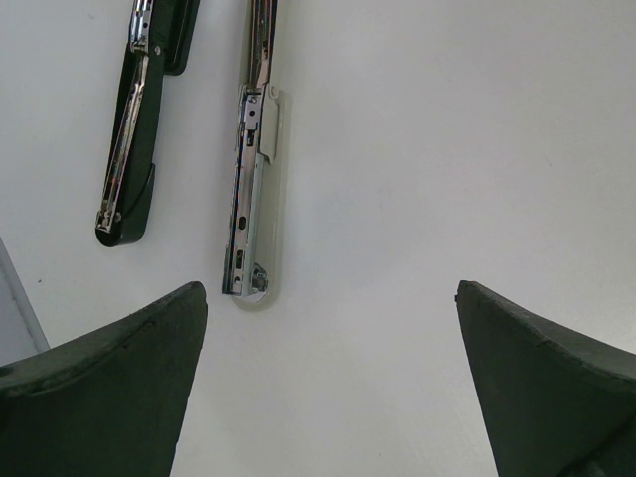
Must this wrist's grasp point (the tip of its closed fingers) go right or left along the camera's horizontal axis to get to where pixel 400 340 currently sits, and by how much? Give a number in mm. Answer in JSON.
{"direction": "right", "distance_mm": 49}

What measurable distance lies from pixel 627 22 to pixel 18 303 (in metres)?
0.53

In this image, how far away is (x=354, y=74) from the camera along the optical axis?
288mm

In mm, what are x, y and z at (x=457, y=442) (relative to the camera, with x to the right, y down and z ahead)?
(87, 127, 261)

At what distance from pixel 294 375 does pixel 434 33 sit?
0.24m

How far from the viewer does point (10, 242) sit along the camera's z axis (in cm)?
37.8

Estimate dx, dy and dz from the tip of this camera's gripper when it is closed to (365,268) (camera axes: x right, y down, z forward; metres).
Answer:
(0.026, 0.001, 0.132)

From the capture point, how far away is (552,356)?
8.4cm

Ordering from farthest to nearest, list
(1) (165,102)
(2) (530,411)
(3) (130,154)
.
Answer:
(1) (165,102) > (3) (130,154) > (2) (530,411)

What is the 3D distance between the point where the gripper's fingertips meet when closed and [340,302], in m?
0.14

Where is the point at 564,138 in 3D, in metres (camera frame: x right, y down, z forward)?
(0.146, -0.059, 0.247)

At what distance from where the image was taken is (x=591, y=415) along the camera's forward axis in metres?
0.07

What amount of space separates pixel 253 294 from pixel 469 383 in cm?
15.3

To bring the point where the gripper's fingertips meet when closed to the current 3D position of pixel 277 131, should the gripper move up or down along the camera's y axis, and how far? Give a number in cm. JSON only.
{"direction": "up", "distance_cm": 9.1}

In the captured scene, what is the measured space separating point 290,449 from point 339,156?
8.01 inches

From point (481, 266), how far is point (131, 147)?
251 mm

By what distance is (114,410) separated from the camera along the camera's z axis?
0.09 m

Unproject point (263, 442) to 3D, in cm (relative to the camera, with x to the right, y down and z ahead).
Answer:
(-3.8, 14.3, 30.0)

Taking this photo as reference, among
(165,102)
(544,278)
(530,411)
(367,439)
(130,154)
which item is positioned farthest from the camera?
(165,102)

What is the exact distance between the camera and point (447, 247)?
0.872ft

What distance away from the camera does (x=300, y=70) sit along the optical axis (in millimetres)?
300

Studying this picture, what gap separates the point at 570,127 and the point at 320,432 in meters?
0.25

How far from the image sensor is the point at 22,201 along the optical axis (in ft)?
1.23

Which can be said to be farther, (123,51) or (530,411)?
(123,51)

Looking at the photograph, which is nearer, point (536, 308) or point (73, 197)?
point (536, 308)

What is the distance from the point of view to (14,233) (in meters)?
0.38

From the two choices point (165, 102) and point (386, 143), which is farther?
point (165, 102)
